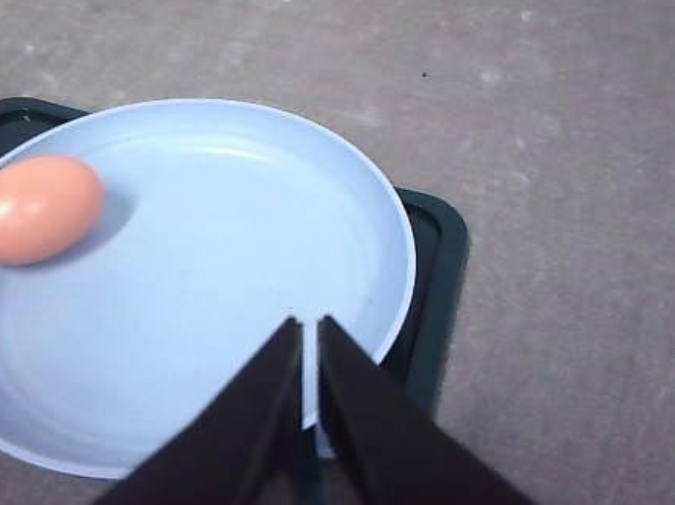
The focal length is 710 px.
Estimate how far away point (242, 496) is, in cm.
7.0
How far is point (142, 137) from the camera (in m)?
0.359
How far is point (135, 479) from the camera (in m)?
0.073
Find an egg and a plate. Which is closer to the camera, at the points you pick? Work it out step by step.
Egg: at (36, 204), depth ≈ 28.9 cm
Plate: at (247, 217), depth ≈ 33.4 cm
Compare the depths: 28.9 < 33.4
Closer to the camera: egg
